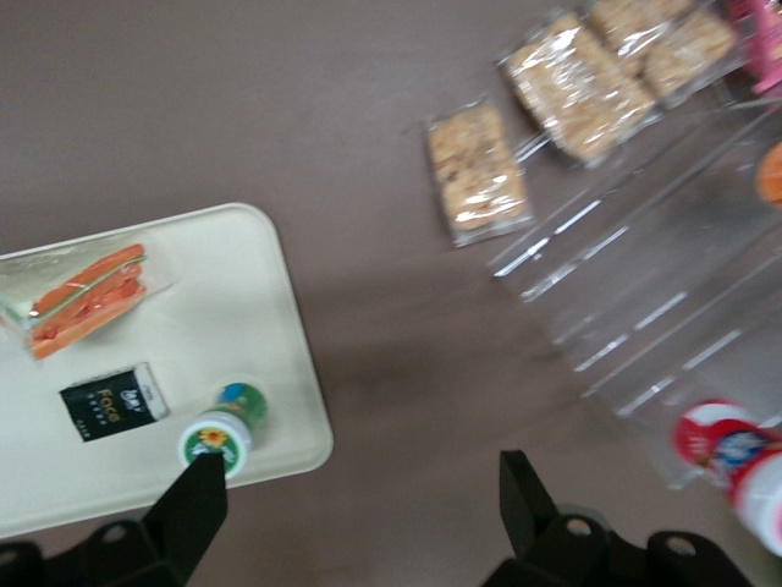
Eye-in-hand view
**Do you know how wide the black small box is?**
About 5.4 centimeters.

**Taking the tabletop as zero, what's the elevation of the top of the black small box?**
About 3.1 centimeters.

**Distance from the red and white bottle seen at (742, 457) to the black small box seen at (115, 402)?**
About 47.4 centimeters.

